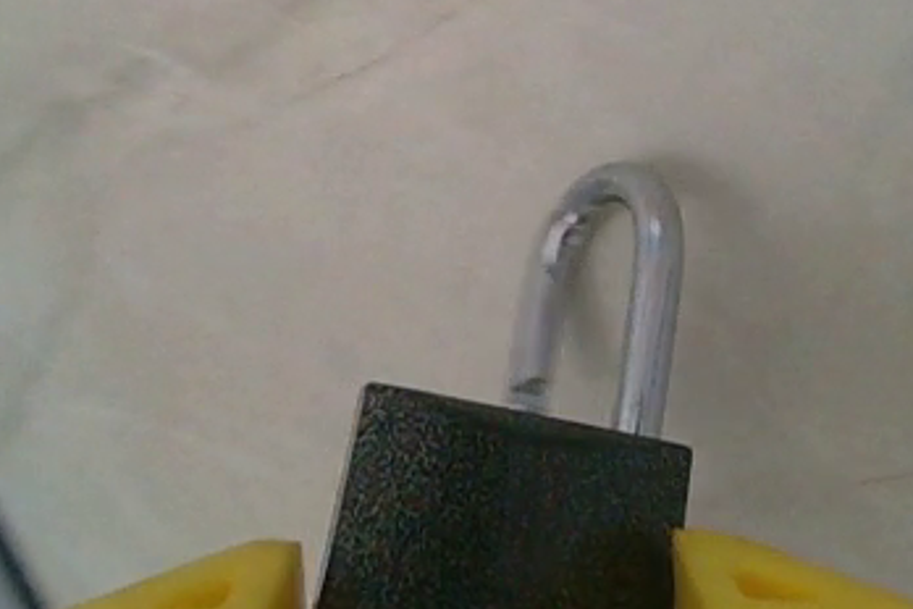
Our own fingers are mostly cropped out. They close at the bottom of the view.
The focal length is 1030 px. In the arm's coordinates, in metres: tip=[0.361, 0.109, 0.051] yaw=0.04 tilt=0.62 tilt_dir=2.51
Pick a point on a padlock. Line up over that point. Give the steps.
Padlock: pixel (518, 515)
Where the gripper would land: (481, 592)
Gap right in the picture ~ 0.004 m
Gap up in the picture ~ 0.009 m
Picture right, in the arm's axes = (cos(yaw), sin(yaw)) = (cos(0.04), sin(0.04)) = (0.999, 0.040)
Picture up, in the arm's axes = (-sin(yaw), cos(yaw)) = (-0.040, 0.999)
Move = gap right * picture right + gap up * picture up = 0.004 * (0.999, 0.040) + 0.009 * (-0.040, 0.999) = (0.004, 0.009) m
Goal = tip + move = (0.361, 0.109) + (0.004, 0.009) = (0.365, 0.118) m
Distance to move = sqrt(0.004**2 + 0.009**2) = 0.010 m
Lined up before the move (within 0.02 m)? 0.010 < 0.02, so yes
